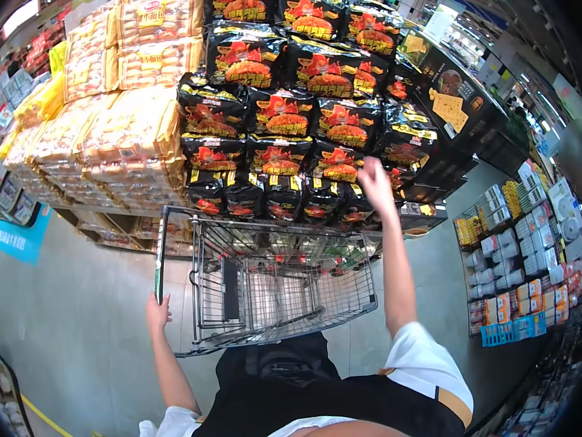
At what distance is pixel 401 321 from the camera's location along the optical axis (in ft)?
1.286

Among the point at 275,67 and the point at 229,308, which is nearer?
the point at 275,67

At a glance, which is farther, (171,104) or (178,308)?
(178,308)

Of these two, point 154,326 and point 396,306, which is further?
point 154,326

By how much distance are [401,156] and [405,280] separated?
16.01 inches

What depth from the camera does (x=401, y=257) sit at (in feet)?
1.444

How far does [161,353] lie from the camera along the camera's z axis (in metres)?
0.400

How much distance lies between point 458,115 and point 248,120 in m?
0.658

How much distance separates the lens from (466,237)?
2.003m

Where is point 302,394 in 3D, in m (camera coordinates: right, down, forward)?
(0.022, 0.277, 0.274)

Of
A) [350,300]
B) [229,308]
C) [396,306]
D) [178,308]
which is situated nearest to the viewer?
[396,306]

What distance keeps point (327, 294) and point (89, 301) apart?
167.9cm

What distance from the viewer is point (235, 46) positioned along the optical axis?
0.405m

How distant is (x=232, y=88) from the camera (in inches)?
19.92

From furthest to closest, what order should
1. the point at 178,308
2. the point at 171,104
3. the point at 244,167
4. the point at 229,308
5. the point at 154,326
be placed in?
the point at 178,308 > the point at 229,308 > the point at 244,167 > the point at 171,104 > the point at 154,326

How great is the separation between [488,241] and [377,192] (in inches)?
87.74

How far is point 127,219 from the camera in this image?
98.7 centimetres

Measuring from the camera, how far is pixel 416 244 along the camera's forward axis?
1.997 meters

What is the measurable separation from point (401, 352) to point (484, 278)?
94.59 inches

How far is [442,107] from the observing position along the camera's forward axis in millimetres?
563

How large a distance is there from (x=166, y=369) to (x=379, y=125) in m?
0.835

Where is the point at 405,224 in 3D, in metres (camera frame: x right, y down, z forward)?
(0.513, 0.026, 0.910)

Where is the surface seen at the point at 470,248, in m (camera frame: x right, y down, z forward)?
(2.025, 0.336, 1.912)
